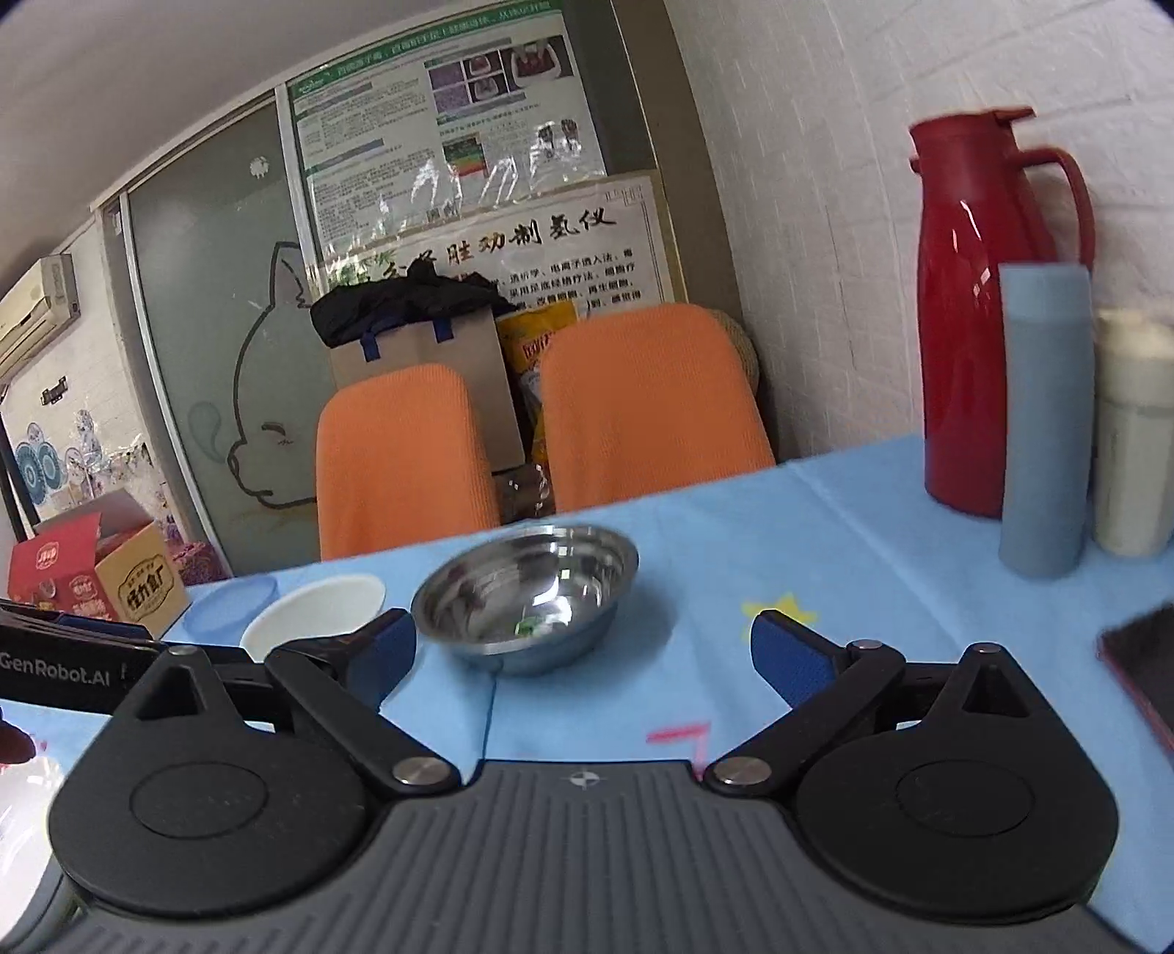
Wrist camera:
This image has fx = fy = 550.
Input: For this image, determine the depth of the white bowl at pixel x=314, y=613.
a: 374 mm b: 759 mm
Output: a: 374 mm
Input: For this image, determine the depth of the blue bowl at pixel x=232, y=603.
a: 416 mm b: 907 mm
Output: a: 416 mm
Input: For this image, determine the depth of the steel bowl at pixel x=524, y=595.
a: 1652 mm b: 364 mm c: 775 mm d: 171 mm
Output: b: 364 mm
Input: how wide would u say the steel bowl at pixel x=524, y=595 is
a: 224 mm b: 131 mm
Output: b: 131 mm
